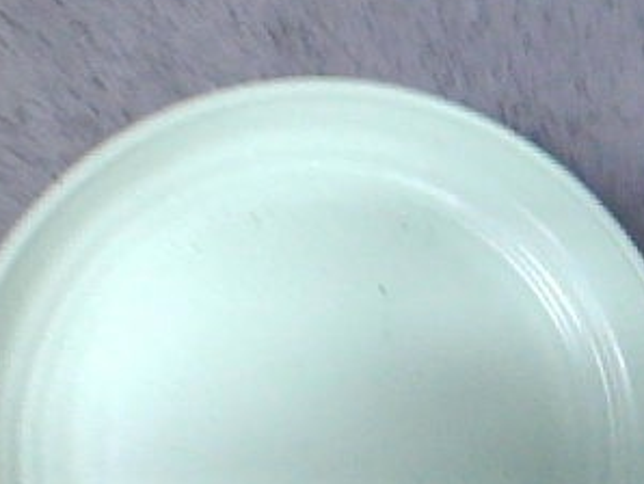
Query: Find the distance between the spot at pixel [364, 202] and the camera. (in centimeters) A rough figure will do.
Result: ~31 centimeters
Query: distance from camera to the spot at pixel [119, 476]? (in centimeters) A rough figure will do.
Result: ~29 centimeters
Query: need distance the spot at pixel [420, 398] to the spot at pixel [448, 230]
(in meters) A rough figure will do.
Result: ~0.05 meters
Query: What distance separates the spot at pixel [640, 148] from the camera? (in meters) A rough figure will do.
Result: ~0.34 meters
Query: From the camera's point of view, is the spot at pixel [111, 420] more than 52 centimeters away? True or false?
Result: False
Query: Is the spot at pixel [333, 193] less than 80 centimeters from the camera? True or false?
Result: True
